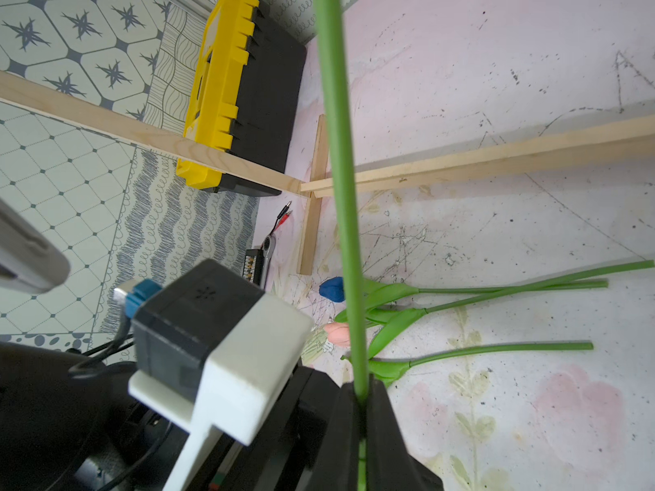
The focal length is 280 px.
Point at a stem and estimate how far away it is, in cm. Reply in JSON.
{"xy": [560, 345], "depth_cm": 21.8}
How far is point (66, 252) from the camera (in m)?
0.50
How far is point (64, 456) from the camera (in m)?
0.12
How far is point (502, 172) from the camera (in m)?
0.27
